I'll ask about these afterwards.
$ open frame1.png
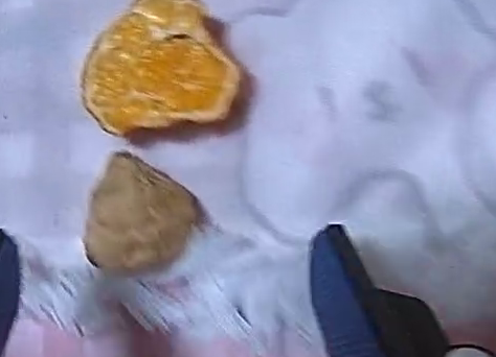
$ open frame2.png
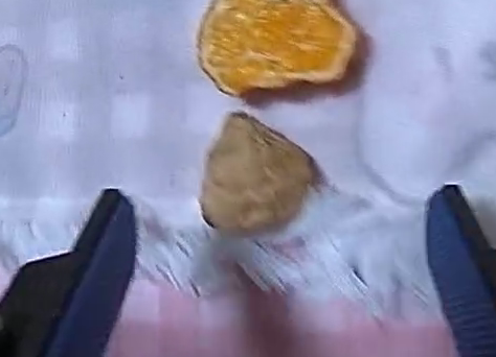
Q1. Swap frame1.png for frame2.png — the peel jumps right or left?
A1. right

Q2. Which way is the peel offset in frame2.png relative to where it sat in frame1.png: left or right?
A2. right

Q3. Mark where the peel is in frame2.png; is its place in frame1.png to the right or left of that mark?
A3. left

